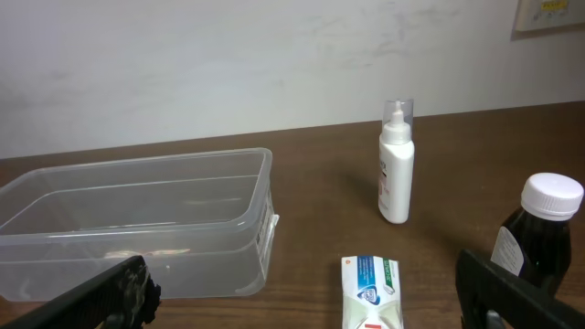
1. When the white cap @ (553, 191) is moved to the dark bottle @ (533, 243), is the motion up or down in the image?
down
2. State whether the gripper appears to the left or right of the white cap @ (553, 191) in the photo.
left
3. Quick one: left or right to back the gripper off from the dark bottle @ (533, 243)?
left
